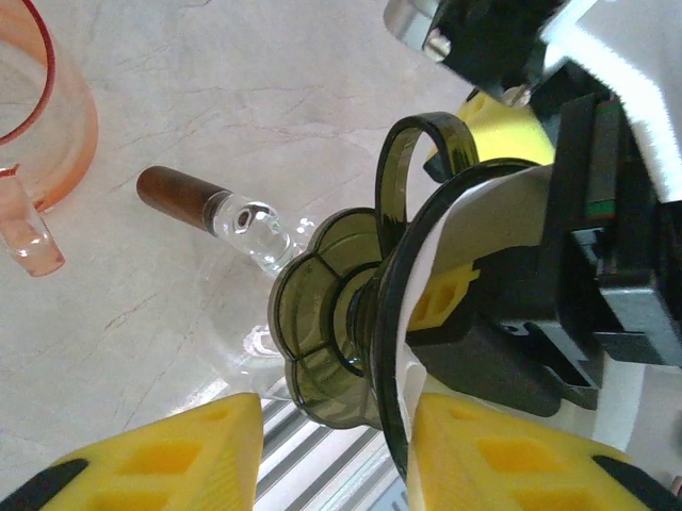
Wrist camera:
A vertical line sweeps across the photo from right to left. Which does it reach last, the pink translucent cup near (43,128) or the olive-green translucent dripper near (320,330)?
Answer: The pink translucent cup
Were the brown handle near (181,197) swapped with the pink translucent cup near (43,128), would the brown handle near (181,197) move toward the right side of the frame?
Answer: No
If an object sitting exactly at the photo's centre swapped places with the brown handle near (181,197), which way would the brown handle near (181,197) move, right or left?
Answer: Right
